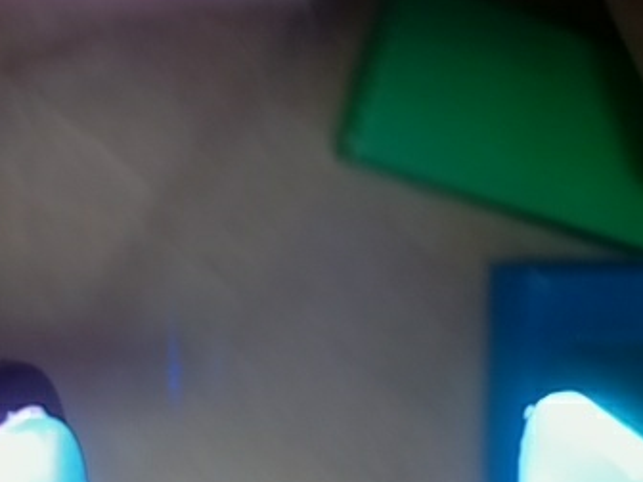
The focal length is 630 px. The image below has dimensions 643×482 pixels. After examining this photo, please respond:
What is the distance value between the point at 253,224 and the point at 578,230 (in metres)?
0.052

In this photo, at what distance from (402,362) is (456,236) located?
0.023 metres

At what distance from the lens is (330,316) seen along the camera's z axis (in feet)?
0.357

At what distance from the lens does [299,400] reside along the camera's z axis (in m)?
0.109

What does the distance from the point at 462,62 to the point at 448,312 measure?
42 mm

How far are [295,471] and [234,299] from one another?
31 mm

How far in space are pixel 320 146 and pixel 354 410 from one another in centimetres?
4.5

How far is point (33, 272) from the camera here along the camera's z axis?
0.099 metres

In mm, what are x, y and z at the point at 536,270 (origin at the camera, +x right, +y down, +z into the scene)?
(34, 5, 103)

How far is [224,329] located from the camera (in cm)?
10.6

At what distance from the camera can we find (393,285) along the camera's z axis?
0.110 meters

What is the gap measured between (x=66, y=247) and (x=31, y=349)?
0.017 metres

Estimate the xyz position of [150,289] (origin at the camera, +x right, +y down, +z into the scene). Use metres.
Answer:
(-0.028, 0.008, 0.103)

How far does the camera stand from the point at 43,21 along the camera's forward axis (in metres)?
0.096

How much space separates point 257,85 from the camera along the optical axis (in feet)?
0.332

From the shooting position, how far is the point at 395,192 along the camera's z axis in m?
0.108

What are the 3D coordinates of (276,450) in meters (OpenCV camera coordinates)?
(-0.008, 0.035, 0.109)

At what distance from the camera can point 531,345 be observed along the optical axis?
0.332ft
